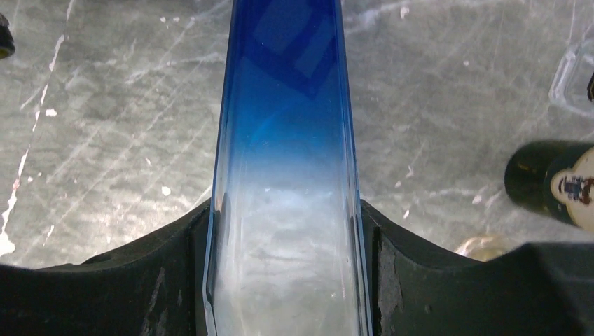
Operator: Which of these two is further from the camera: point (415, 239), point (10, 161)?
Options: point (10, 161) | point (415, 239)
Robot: point (10, 161)
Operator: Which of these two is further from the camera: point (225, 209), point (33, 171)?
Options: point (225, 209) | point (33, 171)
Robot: point (33, 171)
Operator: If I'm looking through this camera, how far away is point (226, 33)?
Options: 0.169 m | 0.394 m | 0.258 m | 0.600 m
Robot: 0.258 m
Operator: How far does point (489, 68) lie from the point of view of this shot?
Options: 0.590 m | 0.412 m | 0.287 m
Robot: 0.287 m
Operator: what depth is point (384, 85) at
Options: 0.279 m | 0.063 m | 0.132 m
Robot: 0.279 m
